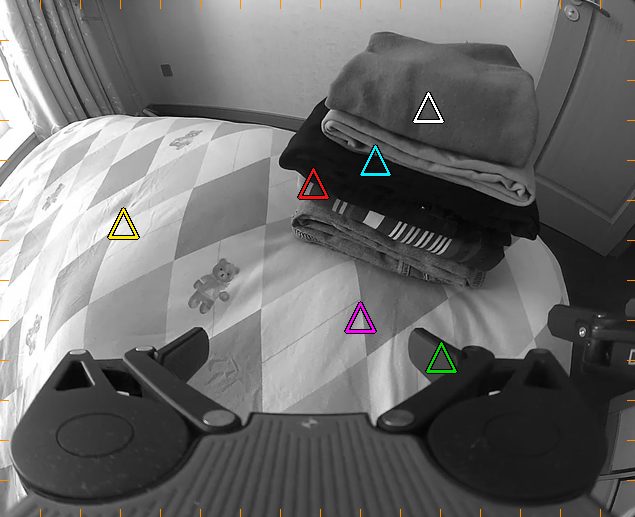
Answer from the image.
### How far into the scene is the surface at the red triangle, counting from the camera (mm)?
Estimated at 322 mm.

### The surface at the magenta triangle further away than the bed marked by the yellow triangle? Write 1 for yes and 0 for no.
0

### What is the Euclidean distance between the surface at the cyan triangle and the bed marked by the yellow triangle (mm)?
I'd say 411 mm.

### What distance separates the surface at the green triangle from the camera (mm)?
105 mm.

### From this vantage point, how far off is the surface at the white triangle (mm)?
228 mm or so.

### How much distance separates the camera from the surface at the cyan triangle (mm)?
The surface at the cyan triangle sits about 286 mm away.

